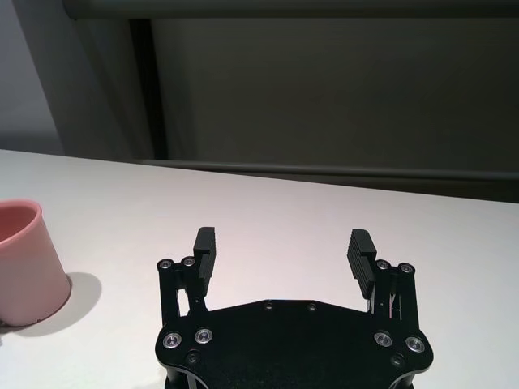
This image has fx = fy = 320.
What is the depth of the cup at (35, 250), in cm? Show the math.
True size ≈ 9.5 cm
Opposite edges: (35, 203), (35, 322)
Apparent size = 322 - 203 = 119 px
Distance = focal length · true size / apparent size = 320 · 9.5 / 119 = 25.5 cm
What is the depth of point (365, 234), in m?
0.167
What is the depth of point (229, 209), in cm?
40.1
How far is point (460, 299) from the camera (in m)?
0.276
